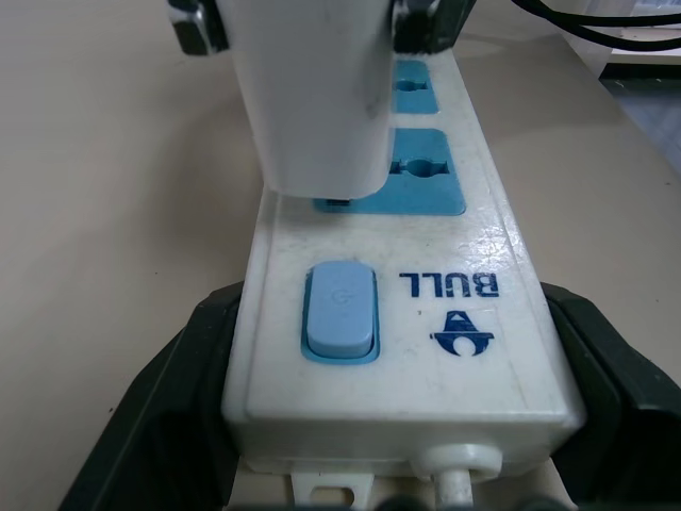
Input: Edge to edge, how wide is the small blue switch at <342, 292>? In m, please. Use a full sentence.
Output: Width-wise, the small blue switch at <342, 292> comes in at 0.012 m.
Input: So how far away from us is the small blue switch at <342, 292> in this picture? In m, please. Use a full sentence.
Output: Measured from the camera, the small blue switch at <342, 292> is 0.076 m away.
